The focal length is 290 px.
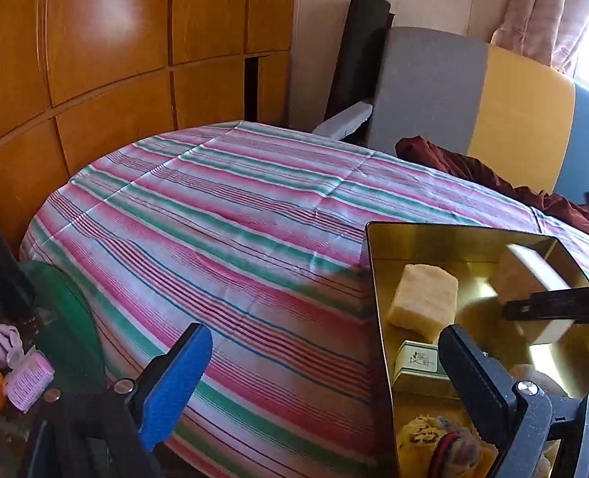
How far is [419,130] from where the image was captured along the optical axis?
0.92 metres

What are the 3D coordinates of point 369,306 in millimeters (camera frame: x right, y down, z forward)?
(64, 58, 237)

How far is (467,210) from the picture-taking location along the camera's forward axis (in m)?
0.40

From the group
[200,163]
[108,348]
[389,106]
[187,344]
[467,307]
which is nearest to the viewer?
[187,344]

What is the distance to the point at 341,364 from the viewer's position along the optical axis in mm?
218

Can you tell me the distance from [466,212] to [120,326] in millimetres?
484

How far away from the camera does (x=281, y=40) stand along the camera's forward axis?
1.11 metres

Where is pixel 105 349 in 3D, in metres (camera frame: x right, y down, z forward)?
(-0.186, 0.104, 0.221)

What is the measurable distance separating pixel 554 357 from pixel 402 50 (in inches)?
41.40

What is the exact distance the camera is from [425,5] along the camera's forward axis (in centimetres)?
83.3

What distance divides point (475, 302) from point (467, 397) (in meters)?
0.23

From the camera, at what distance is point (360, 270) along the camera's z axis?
11.97 inches

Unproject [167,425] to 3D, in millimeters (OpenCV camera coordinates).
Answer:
(-41, 57, 70)

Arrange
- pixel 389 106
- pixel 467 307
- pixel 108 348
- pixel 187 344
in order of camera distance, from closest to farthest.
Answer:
pixel 187 344 → pixel 108 348 → pixel 467 307 → pixel 389 106

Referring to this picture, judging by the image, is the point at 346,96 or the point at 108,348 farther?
the point at 346,96

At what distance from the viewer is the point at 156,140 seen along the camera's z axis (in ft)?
2.02

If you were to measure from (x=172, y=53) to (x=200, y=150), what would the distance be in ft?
1.33

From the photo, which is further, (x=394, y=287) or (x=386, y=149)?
(x=386, y=149)

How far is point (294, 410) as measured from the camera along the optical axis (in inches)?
7.36

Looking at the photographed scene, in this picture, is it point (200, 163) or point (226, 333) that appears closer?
point (226, 333)

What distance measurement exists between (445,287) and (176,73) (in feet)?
2.90

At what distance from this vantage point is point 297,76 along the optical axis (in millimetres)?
1299

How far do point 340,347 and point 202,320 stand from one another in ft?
0.41
